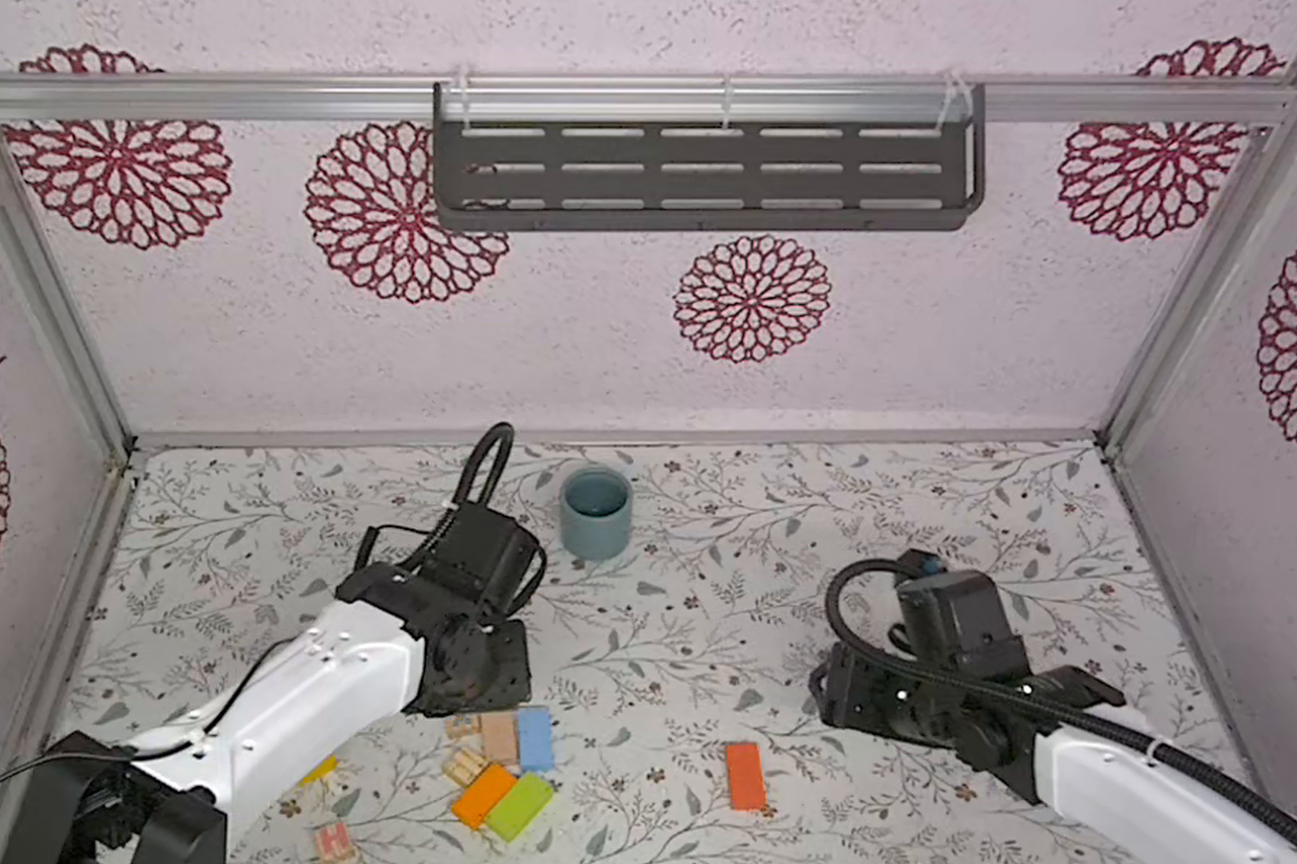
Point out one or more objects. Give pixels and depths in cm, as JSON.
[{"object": "teal cup", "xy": [595, 522], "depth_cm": 110.4}, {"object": "orange rectangular block", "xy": [490, 786], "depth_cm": 95.6}, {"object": "green rectangular block", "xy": [513, 814], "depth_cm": 93.6}]
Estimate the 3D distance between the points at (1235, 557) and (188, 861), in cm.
106.8
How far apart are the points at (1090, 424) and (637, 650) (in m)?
0.65
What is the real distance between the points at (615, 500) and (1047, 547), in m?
0.47
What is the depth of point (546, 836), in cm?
93.3
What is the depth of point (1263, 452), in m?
1.03
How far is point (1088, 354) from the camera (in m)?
1.20
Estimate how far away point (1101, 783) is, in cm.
57.5
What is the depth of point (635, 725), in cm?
100.3
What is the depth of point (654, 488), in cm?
119.7
